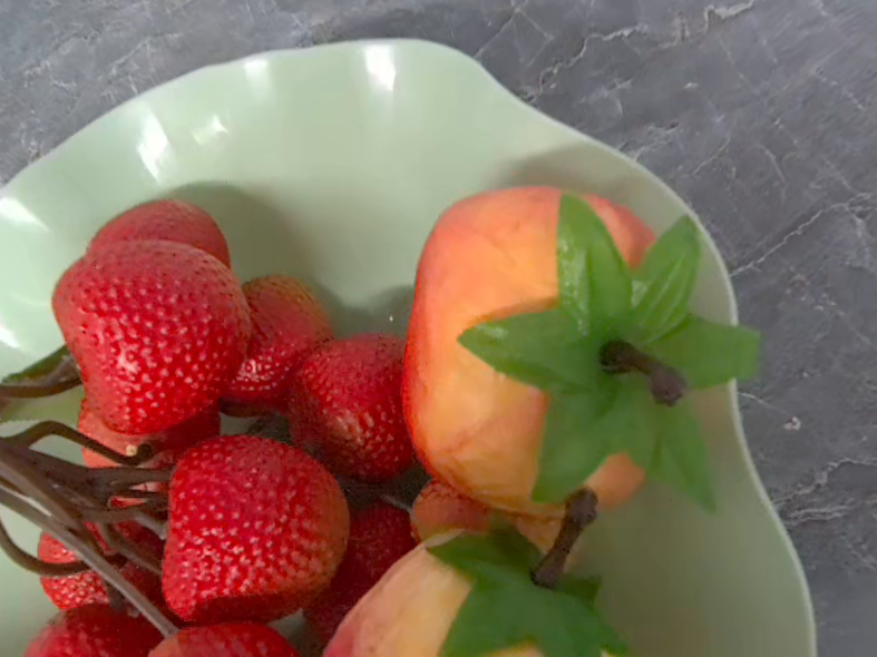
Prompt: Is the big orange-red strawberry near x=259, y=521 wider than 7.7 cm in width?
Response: No.

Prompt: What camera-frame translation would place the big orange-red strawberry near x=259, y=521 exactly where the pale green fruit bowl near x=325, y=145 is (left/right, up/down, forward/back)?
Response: Right 1 cm, up 8 cm, forward 4 cm.

